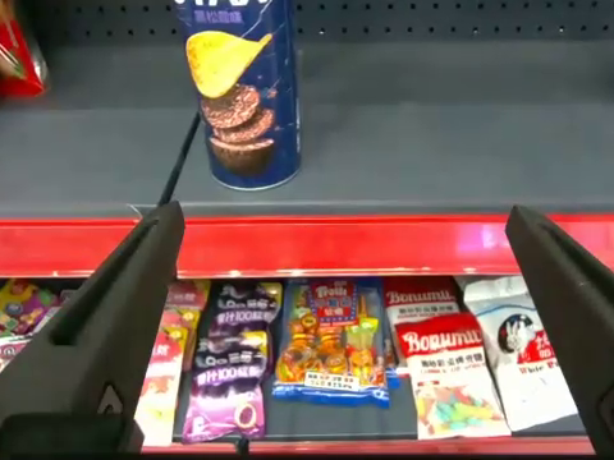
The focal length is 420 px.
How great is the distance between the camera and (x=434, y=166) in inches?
11.67

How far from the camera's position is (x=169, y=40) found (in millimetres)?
474

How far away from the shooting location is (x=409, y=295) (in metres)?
0.678

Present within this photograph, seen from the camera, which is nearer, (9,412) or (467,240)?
(9,412)

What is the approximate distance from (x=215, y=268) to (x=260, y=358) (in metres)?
0.377

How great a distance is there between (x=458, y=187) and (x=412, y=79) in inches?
6.61

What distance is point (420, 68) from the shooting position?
419 mm

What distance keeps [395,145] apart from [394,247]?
0.092 m

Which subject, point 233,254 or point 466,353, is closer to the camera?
point 233,254

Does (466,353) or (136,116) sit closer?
(136,116)

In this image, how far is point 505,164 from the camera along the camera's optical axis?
0.977ft

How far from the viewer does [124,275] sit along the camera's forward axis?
0.312ft

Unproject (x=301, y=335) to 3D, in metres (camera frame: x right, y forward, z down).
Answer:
(-0.009, 0.616, 0.157)

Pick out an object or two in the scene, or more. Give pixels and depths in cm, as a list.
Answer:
- blue can (243, 90): 23.2 cm

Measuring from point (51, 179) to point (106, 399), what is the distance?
26.5 centimetres

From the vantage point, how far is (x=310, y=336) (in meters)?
0.614

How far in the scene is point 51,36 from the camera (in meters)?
0.482

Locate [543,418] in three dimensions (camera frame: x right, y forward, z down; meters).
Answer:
(0.321, 0.556, 0.257)
